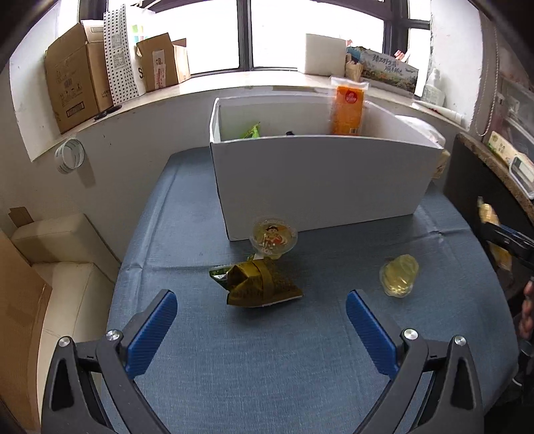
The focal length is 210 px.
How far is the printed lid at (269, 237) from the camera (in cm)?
21.0
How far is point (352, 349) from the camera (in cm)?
15.0
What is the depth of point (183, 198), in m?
0.293
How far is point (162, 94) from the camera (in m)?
0.378
